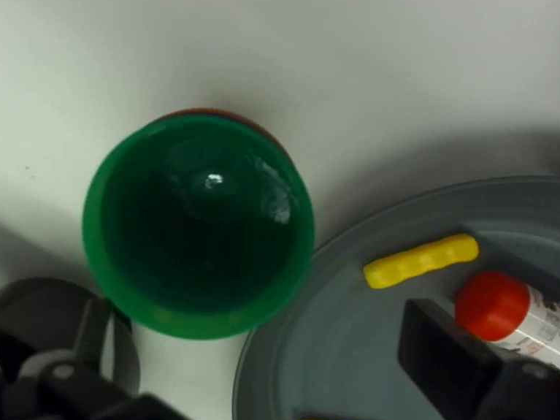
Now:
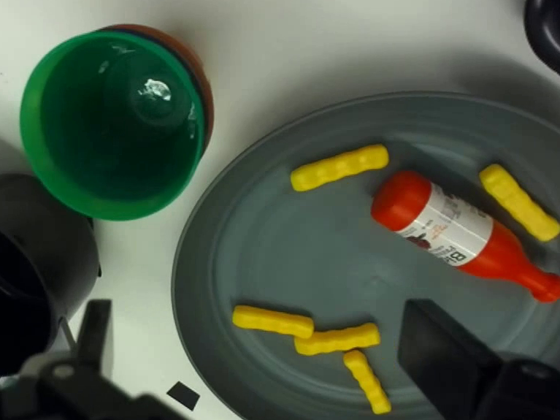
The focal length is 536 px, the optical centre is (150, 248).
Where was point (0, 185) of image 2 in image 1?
[26, 293]
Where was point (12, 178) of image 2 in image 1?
[39, 283]
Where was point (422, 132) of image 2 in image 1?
[512, 219]
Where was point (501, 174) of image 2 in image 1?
out of view
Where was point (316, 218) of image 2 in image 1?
[391, 316]
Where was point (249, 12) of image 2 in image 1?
[309, 97]
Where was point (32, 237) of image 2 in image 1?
hidden
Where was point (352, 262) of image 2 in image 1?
hidden
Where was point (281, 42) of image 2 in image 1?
[345, 126]
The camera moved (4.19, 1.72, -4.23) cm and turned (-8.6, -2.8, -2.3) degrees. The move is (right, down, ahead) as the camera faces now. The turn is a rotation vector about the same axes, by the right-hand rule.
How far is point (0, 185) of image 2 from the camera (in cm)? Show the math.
In image 1: (26, 293)
Lens distortion: small
Corrected for the turn = (26, 293) rotated by (8.6, 2.8, 2.3) degrees = (53, 208)
Shift in x = 53 − 0 = 53 px
Pixels from centre = 53 − 150 = -97 px
Depth = (focal length × move right − pixels from centre × move ahead) / shift = (536 × 4.19 − (-97) × (-4.23)) / 53 = (2245.84 − 410.31) / 53 = 1835.53 / 53 = 34.6 cm
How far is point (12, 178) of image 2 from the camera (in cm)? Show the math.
In image 1: (39, 283)
Lens distortion: small
Corrected for the turn = (39, 283) rotated by (8.6, 2.8, 2.3) degrees = (66, 199)
Shift in x = 66 − 12 = 54 px
Pixels from centre = 66 − 150 = -84 px
Depth = (focal length × move right − pixels from centre × move ahead) / shift = (536 × 4.19 − (-84) × (-4.23)) / 54 = (2245.84 − 355.32) / 54 = 1890.52 / 54 = 35.0 cm
